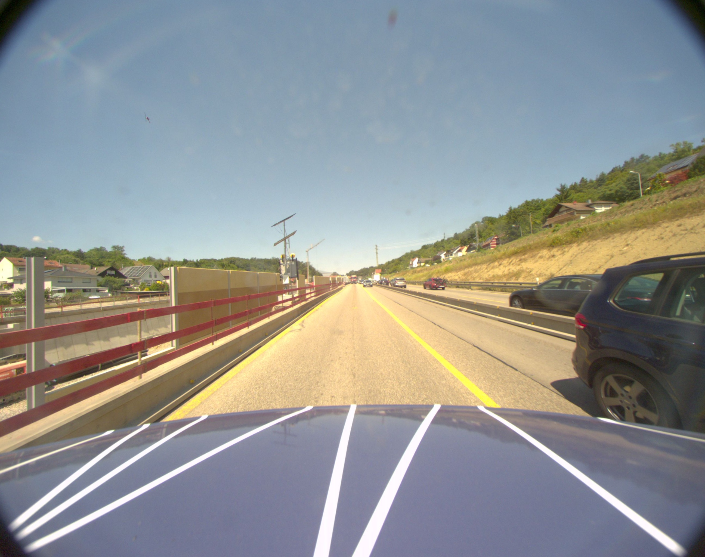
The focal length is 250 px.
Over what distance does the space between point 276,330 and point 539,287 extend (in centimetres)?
659

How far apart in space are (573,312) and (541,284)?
0.72 meters

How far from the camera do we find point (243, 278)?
18.8m

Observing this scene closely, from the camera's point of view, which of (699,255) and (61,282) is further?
(61,282)

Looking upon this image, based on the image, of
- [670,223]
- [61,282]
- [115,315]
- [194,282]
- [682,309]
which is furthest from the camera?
[61,282]

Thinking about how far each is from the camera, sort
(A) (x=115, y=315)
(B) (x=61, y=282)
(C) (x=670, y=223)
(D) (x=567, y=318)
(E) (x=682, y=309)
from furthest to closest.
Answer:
(B) (x=61, y=282)
(A) (x=115, y=315)
(C) (x=670, y=223)
(D) (x=567, y=318)
(E) (x=682, y=309)

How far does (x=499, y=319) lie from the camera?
811 centimetres

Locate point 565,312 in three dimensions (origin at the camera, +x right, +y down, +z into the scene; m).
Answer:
(2.55, 0.38, 2.99)

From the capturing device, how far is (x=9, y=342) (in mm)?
21008

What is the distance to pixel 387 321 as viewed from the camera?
9.47 m

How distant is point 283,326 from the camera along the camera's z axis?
26.7 ft

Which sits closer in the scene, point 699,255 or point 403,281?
point 699,255

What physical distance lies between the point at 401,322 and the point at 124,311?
3895 cm

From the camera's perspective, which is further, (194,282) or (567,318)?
(194,282)

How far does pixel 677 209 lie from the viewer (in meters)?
18.4

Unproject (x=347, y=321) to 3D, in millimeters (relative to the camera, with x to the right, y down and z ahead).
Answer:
(-247, 1595, 9771)

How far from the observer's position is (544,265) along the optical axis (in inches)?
998

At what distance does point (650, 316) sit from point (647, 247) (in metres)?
23.7

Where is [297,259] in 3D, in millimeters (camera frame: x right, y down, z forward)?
(-4175, -1625, 18202)

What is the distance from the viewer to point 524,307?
3.61 meters

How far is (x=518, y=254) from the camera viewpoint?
32.9m

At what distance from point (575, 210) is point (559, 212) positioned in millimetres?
6163

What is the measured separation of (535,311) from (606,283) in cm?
90
